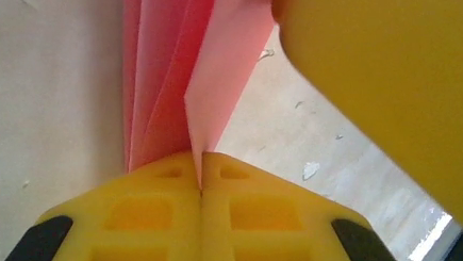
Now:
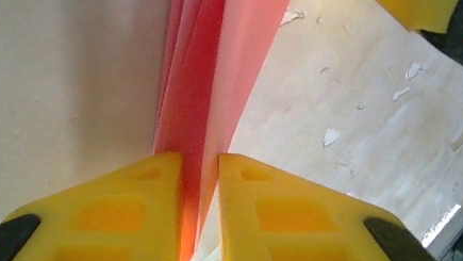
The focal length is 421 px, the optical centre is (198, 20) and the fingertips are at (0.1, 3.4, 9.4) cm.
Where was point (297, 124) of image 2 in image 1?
[274, 161]
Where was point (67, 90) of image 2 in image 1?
[15, 157]
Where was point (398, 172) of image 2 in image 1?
[384, 194]
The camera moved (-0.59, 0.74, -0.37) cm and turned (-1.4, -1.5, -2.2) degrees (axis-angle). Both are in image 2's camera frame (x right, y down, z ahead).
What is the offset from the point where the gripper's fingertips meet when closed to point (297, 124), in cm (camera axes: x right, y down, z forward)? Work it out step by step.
Match in image 1: (274, 161)
Lens distortion: small
Corrected for the turn = (274, 161) rotated by (1.4, 1.5, 2.2) degrees = (280, 153)
Shift in y = 153 - 124 = 29 px
Pixels from centre = 153 - 20 = 133 px
Depth = (focal length * move down - pixels from centre * move ahead) / shift = (421 * 0.74 - 133 * (-0.37)) / 29 = (311.54 - (-49.21)) / 29 = 360.75 / 29 = 12.4 cm
Right of the camera = (x - centre x) * depth / focal length = (297 - 198) * 12.4 / 421 = 2.9 cm
Down from the camera = (y - centre y) * depth / focal length = (124 - 20) * 12.4 / 421 = 3.1 cm
From the fingertips = (right, down, depth) - fingertips = (2.9, 3.1, 12.4) - (0.1, 3.4, 9.4) = (2.8, -0.3, 3.0) cm
Would closing now pinch that exact spot? no
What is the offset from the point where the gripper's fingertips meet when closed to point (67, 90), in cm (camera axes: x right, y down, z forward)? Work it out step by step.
Match in image 1: (15, 157)
Lens distortion: small
Corrected for the turn = (15, 157) rotated by (1.4, 1.5, 2.2) degrees = (24, 138)
Shift in y = 138 - 90 = 48 px
Pixels from centre = 138 - 20 = 118 px
Depth = (focal length * move down - pixels from centre * move ahead) / shift = (421 * 0.74 - 118 * (-0.37)) / 48 = (311.54 - (-43.66)) / 48 = 355.2 / 48 = 7.4 cm
Right of the camera = (x - centre x) * depth / focal length = (67 - 198) * 7.4 / 421 = -2.3 cm
Down from the camera = (y - centre y) * depth / focal length = (90 - 20) * 7.4 / 421 = 1.2 cm
From the fingertips = (right, down, depth) - fingertips = (-2.3, 1.2, 7.4) - (0.1, 3.4, 9.4) = (-2.4, -2.2, -2.0) cm
Would closing now pinch that exact spot? no
